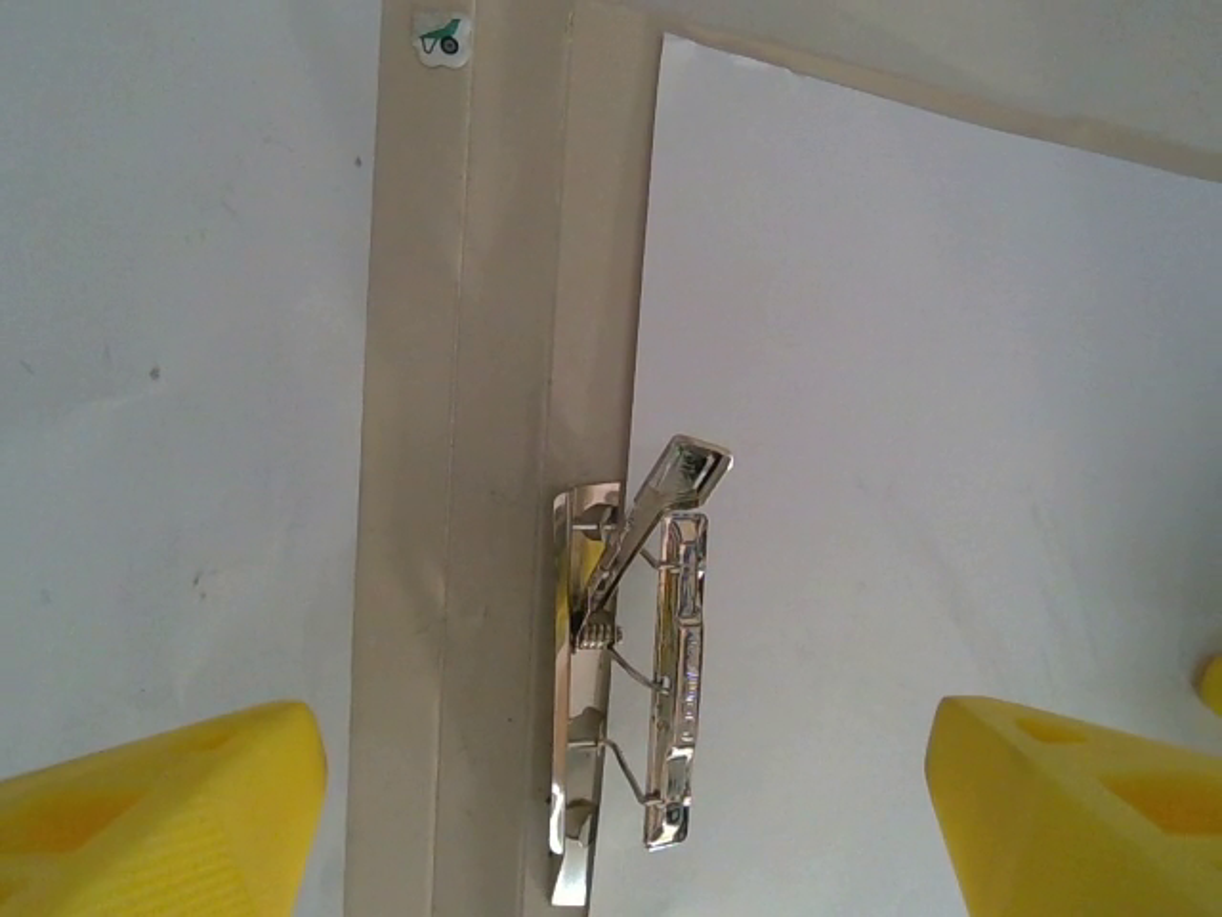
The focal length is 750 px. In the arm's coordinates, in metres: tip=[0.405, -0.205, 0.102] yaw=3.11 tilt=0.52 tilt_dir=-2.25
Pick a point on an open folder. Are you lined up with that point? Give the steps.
Open folder: at (411, 478)
Going straight down, the gripper lands at: (509, 600)
Offset right in the picture: about -0.020 m
Offset up in the picture: about 0.028 m
Picture right, in the arm's axes = (cos(yaw), sin(yaw)) = (cos(3.11), sin(3.11)) = (-1.000, 0.032)
Picture up, in the arm's axes = (-sin(yaw), cos(yaw)) = (-0.032, -1.000)
Move = offset right * picture right + offset up * picture up = -0.020 * (-1.000, 0.032) + 0.028 * (-0.032, -1.000) = (0.019, -0.029) m
Goal = tip + move = (0.405, -0.205) + (0.019, -0.029) = (0.424, -0.234) m
Length of the move = sqrt(0.019^2 + (-0.029)^2) = 0.035 m
Lined up (within 0.02 m)? 0.035 >= 0.02, so no
